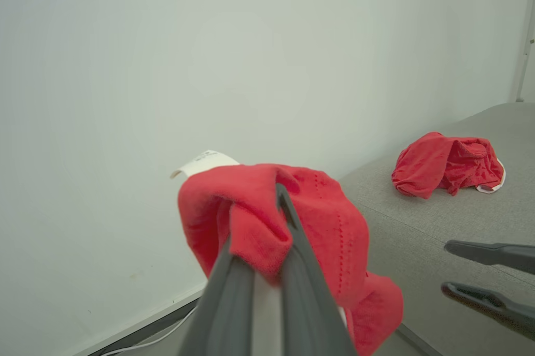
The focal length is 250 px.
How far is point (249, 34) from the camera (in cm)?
53.1
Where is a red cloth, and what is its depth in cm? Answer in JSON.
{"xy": [450, 163], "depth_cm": 44.4}
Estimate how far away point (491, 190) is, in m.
0.435
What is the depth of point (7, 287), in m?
0.441
